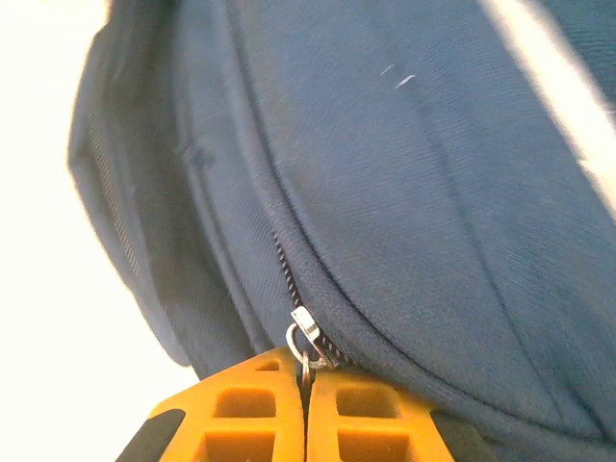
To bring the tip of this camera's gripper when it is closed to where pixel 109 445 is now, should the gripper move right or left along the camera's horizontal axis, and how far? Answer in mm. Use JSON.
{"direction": "left", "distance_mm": 103}

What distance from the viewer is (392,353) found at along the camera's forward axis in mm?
66

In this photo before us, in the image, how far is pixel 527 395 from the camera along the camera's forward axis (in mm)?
62

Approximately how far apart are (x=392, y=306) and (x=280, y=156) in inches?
1.43

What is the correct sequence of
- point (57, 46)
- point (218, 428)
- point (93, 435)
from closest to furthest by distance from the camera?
point (218, 428)
point (93, 435)
point (57, 46)

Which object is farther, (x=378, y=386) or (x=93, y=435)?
(x=93, y=435)

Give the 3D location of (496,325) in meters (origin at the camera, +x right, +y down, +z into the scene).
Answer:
(0.033, 0.017, 0.066)

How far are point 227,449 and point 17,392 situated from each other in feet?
0.759

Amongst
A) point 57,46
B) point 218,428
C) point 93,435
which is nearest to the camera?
point 218,428

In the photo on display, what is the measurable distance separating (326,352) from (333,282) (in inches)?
0.61

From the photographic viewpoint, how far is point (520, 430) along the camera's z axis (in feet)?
0.200

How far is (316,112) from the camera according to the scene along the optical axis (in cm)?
7.7

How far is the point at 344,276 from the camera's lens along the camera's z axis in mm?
69

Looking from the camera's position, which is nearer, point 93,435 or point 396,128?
point 396,128

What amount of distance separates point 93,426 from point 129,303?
67mm

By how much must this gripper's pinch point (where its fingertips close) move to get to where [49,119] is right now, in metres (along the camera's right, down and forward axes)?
(-0.171, -0.106, 0.156)

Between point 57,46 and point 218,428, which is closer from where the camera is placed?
point 218,428

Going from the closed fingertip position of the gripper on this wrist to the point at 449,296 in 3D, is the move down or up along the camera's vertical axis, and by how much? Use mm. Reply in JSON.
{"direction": "up", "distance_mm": 22}

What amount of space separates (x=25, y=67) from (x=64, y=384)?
218mm

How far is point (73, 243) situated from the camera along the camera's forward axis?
0.740 ft

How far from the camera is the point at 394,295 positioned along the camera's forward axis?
6.8cm

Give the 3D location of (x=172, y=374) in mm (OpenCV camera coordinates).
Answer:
(-67, 74, 191)

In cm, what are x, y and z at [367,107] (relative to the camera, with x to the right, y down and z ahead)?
(1.2, -2.4, 7.5)

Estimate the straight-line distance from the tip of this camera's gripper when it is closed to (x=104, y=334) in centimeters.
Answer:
16.2

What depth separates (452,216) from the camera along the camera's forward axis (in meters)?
0.070

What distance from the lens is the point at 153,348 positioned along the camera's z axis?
0.646ft

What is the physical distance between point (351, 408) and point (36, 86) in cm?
30.1
